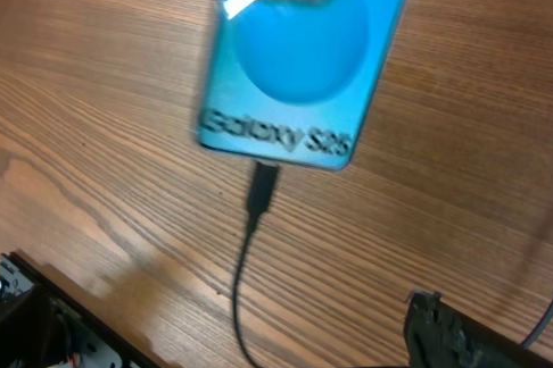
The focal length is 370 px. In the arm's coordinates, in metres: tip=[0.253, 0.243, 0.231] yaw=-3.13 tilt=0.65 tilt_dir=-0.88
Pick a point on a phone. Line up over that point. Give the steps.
Phone: pixel (298, 51)
Going straight down, the gripper lands at: (351, 232)
Gap right in the image ≈ 0.007 m (as if seen from straight overhead; perspective puts the point's pixel left of the landing spot)
Gap up in the image ≈ 0.083 m
Image right, in the arm's axes = (cos(yaw), sin(yaw)) = (cos(-3.13), sin(-3.13)) = (-1.000, -0.012)
Image up, in the arm's axes = (-sin(yaw), cos(yaw)) = (0.012, -1.000)
Move = gap right × image right + gap up × image up = 0.007 × (-1.000, -0.012) + 0.083 × (0.012, -1.000) = (-0.006, -0.083) m
Goal = tip + move = (0.253, 0.243) + (-0.006, -0.083) = (0.247, 0.160) m
Length of the move = √((-0.006)² + (-0.083)²) = 0.083 m
Already lined up (within 0.02 m)? 0.083 ≥ 0.02, so no
